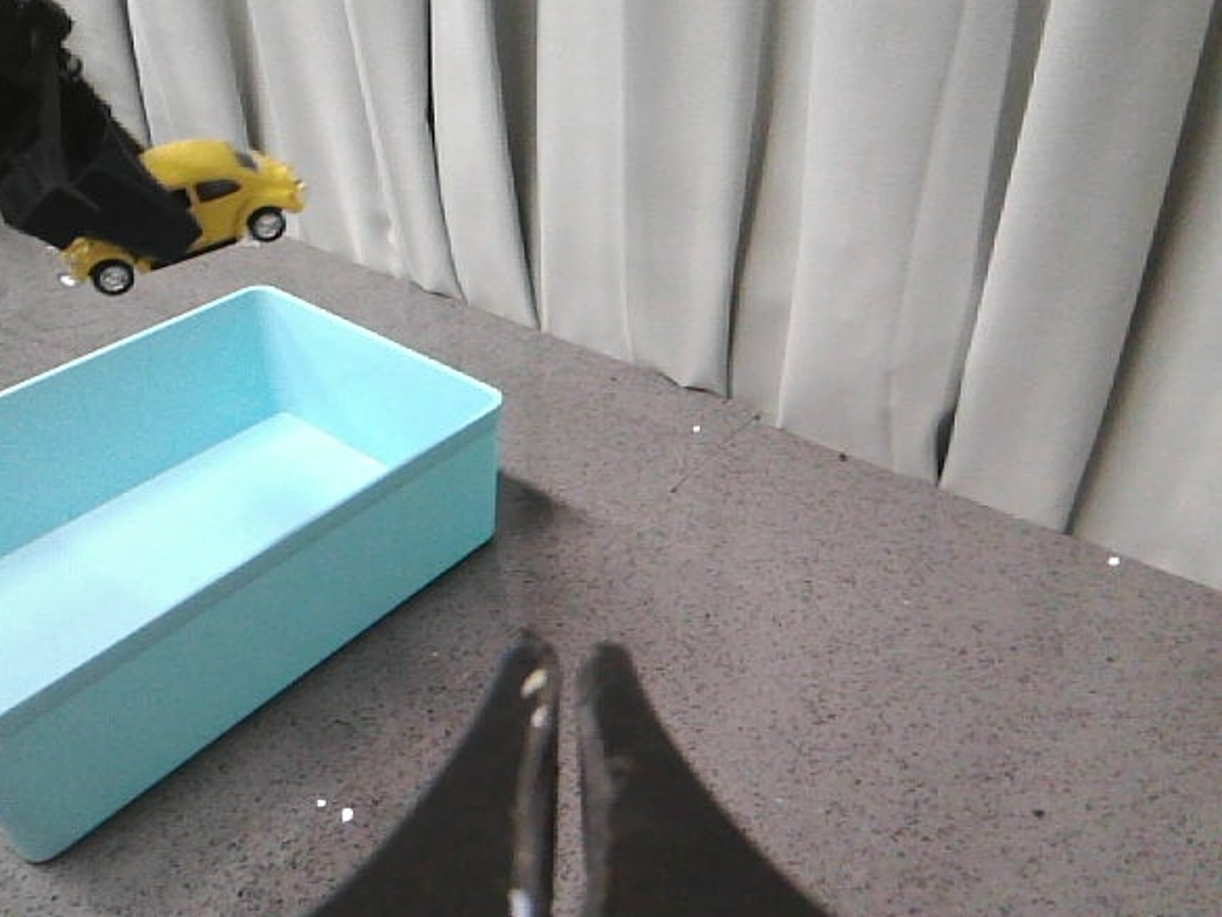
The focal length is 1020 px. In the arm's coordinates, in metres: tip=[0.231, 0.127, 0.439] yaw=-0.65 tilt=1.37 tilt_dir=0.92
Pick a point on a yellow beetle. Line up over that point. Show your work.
Yellow beetle: pixel (241, 193)
Where the gripper would land: below the image
Gap right in the image ≈ -0.135 m
Gap up in the image ≈ 0.357 m
Image right, in the arm's axes = (cos(yaw), sin(yaw)) = (cos(-0.65), sin(-0.65)) = (0.796, -0.605)
Image up, in the arm's axes = (-sin(yaw), cos(yaw)) = (0.605, 0.796)
Move = gap right * image right + gap up * image up = -0.135 * (0.796, -0.605) + 0.357 * (0.605, 0.796) = (0.109, 0.366) m
Goal = tip + move = (0.231, 0.127) + (0.109, 0.366) = (0.340, 0.493) m
Length of the move = sqrt(0.109^2 + 0.366^2) = 0.382 m
Lined up before moving (within 0.02 m)? 0.382 >= 0.02, so no
